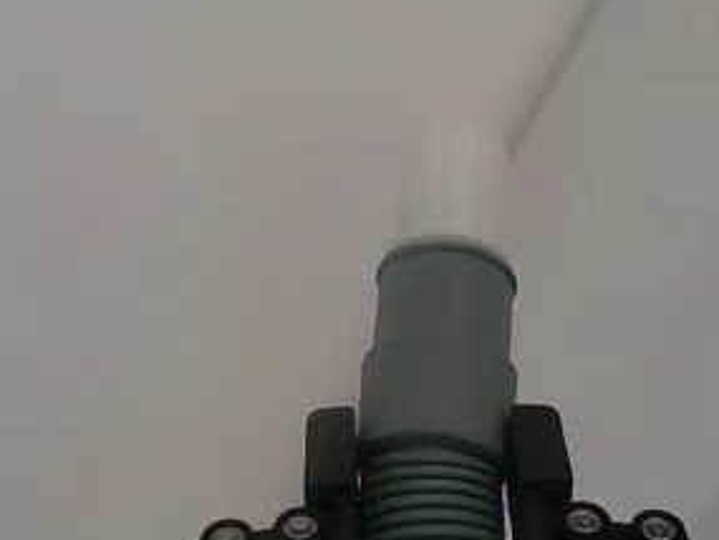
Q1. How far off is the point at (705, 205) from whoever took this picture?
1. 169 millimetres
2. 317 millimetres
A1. 2

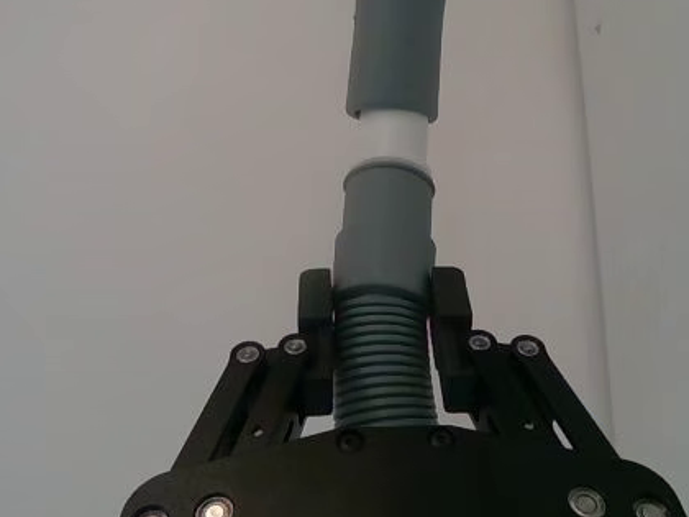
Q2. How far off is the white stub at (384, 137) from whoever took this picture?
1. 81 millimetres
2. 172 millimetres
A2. 2

